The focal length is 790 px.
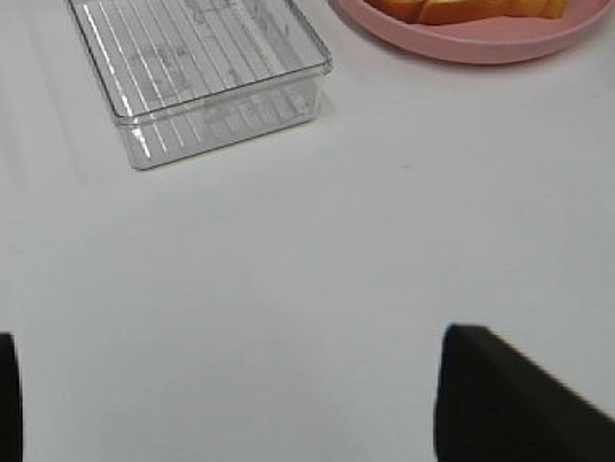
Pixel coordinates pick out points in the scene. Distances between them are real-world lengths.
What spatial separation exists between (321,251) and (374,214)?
0.133 feet

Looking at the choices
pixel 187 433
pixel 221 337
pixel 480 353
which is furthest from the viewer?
pixel 221 337

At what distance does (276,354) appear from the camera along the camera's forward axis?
399mm

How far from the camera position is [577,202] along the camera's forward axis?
1.540 ft

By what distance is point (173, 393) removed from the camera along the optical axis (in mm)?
383

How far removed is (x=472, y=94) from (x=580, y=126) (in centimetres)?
6.6

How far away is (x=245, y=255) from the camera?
43.4 centimetres

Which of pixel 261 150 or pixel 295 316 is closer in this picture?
pixel 295 316

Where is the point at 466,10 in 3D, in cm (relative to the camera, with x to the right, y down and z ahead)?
(10.7, -15.0, 54.6)

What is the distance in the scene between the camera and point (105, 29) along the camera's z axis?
0.541 metres

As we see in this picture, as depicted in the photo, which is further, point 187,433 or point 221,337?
point 221,337

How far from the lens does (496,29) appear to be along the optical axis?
55.1 cm

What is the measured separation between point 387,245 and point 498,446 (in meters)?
0.341

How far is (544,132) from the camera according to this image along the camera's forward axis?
502 millimetres

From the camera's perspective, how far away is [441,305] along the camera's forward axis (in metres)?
0.423

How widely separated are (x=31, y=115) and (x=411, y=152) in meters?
0.239

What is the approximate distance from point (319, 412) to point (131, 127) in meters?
0.182

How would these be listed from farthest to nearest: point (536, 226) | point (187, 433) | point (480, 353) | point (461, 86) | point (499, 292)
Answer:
point (461, 86) > point (536, 226) > point (499, 292) > point (187, 433) > point (480, 353)

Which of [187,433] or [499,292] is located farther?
[499,292]

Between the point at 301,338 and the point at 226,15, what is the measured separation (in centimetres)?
26.2

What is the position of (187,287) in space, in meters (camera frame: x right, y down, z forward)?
(-0.063, 0.030, 0.419)

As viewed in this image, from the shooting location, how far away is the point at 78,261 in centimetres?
42.5

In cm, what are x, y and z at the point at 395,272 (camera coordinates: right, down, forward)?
(4.6, 2.2, 43.3)
